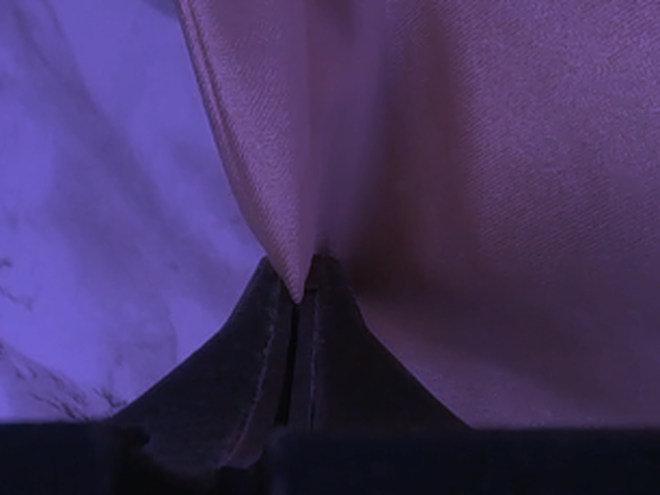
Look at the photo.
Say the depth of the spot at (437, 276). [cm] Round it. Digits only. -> 14
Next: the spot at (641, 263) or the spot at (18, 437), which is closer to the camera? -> spot at (18, 437)
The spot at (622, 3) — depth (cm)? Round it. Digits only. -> 11
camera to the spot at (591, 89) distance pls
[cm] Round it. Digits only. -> 12
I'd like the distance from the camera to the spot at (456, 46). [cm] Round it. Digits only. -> 13
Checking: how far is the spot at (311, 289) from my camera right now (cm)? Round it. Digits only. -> 13
